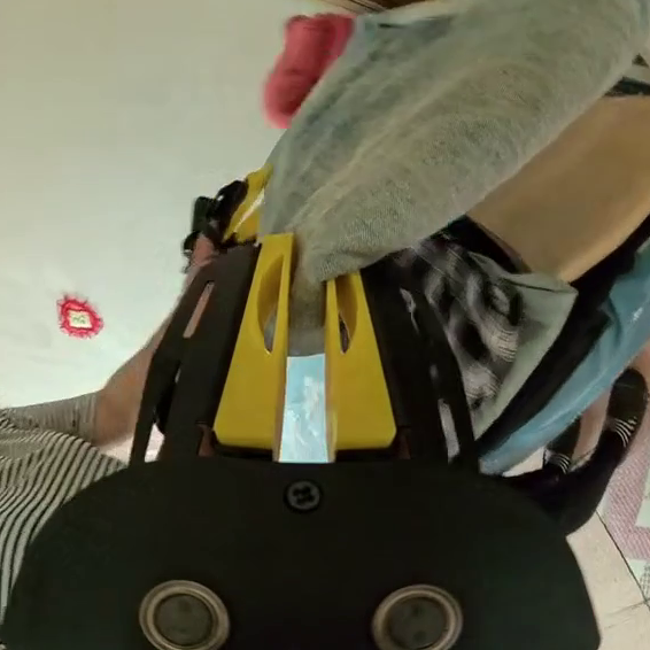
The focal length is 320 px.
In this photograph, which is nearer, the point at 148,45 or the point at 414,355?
the point at 414,355

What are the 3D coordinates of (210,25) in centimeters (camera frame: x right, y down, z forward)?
(-24.6, -62.8, 46.0)

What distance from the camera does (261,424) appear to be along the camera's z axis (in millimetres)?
68

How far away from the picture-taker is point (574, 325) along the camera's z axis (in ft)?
0.967

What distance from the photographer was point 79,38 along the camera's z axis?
1.219 ft

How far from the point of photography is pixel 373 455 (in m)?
0.067

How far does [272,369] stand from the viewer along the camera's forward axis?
7.7cm

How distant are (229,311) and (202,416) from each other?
0.030 metres

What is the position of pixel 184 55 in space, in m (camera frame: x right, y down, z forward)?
(-0.311, -0.572, 0.491)

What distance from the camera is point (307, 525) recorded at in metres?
0.049

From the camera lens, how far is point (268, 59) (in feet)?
1.813

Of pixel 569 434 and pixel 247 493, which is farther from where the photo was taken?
pixel 569 434

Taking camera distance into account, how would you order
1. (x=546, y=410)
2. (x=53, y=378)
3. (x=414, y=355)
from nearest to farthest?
(x=414, y=355)
(x=546, y=410)
(x=53, y=378)

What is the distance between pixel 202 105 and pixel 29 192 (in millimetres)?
545

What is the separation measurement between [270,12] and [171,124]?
35.6 centimetres

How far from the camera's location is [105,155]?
23.49 inches

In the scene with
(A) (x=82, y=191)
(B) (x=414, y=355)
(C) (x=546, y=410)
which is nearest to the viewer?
(B) (x=414, y=355)

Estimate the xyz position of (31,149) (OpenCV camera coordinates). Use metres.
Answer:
(-0.739, -0.387, 0.507)

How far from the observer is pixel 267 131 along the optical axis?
0.682 metres

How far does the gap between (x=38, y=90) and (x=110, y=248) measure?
1.592 feet

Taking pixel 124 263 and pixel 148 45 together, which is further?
pixel 124 263

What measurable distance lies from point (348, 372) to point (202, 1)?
798mm

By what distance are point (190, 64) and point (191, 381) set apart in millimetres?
772
